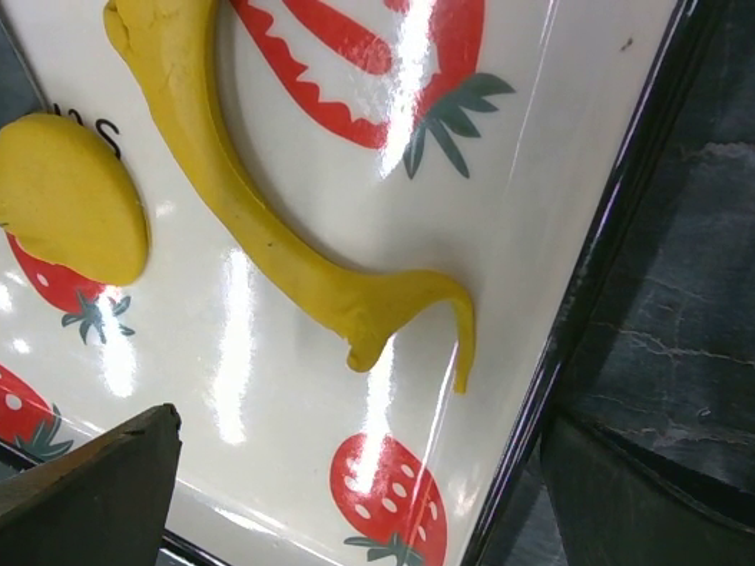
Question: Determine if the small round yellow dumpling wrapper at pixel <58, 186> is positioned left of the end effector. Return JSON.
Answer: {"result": true}

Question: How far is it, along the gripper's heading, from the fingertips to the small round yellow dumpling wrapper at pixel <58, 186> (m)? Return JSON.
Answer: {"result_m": 0.062}

